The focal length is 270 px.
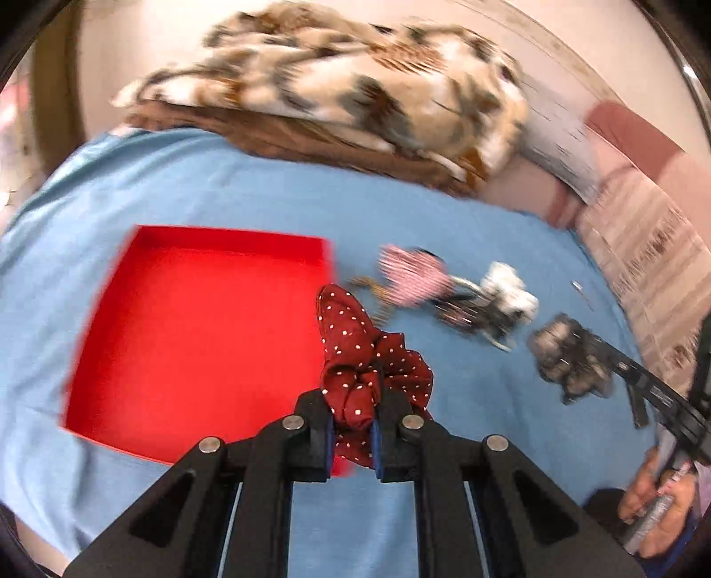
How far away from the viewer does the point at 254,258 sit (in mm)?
289

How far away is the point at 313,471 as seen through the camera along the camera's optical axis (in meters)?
0.067

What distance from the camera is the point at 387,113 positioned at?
15.22 inches

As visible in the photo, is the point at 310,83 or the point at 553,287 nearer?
the point at 310,83

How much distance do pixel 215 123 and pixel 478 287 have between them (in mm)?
567

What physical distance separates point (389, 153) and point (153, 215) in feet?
1.370

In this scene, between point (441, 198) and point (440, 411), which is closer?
point (440, 411)

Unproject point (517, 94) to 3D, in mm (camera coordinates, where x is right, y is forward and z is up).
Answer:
(330, 356, 409)

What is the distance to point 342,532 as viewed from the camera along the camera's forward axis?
15.2cm

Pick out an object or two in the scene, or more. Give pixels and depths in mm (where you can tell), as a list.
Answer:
- striped cushion (645, 249)
- dark red white-dotted scrunchie (356, 351): 114 mm
- open red box (191, 329): 221 mm
- pink checked scrunchie (411, 276): 292 mm
- patterned blanket (338, 89): 359 mm

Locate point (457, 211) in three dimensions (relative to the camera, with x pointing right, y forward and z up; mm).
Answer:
(200, 484, 168)

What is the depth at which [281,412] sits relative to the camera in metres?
0.202

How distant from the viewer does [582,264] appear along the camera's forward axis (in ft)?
1.740

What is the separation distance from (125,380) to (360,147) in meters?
0.502

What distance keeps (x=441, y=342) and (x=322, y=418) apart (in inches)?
9.20

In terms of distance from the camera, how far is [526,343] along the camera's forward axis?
0.322 m

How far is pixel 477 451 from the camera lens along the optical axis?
0.065 metres

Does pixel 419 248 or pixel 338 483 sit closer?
pixel 338 483
